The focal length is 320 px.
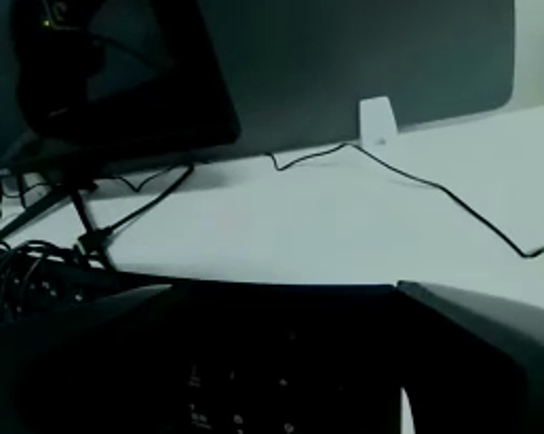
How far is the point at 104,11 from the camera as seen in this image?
0.555ft

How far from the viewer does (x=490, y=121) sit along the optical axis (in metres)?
0.312

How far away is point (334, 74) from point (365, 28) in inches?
2.24

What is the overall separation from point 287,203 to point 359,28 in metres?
0.185

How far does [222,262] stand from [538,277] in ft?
0.795

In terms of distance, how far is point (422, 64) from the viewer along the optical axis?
0.272m

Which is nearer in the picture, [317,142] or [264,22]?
[264,22]

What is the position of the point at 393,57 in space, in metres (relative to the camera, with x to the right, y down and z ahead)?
(0.120, -0.153, 0.273)

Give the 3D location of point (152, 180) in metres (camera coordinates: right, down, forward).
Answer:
(-0.164, -0.046, 0.426)

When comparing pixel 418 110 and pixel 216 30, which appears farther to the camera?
pixel 418 110

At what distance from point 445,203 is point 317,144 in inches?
6.47

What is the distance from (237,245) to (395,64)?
0.233m

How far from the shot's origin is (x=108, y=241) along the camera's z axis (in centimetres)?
34.9

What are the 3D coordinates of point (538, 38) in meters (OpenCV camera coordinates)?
(0.465, -0.281, 0.388)

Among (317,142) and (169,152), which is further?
(317,142)

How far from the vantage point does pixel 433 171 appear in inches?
11.29

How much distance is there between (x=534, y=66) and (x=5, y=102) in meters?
0.764

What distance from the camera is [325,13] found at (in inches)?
9.91

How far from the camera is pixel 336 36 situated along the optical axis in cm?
26.6

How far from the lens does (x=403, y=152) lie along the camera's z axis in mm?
321

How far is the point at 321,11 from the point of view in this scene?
0.251 meters
